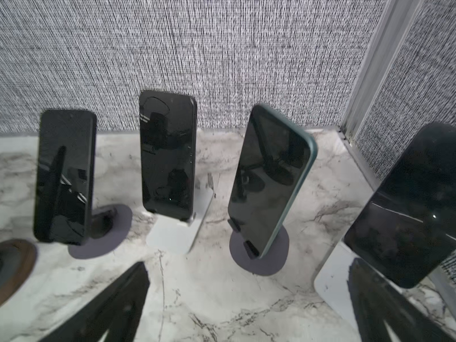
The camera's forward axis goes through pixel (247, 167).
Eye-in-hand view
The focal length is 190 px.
from the fingertips to the black phone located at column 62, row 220, what's the x, y, z offset in cm? axes are x right, y up, z forward.
Answer: [-20.6, -1.1, 12.7]
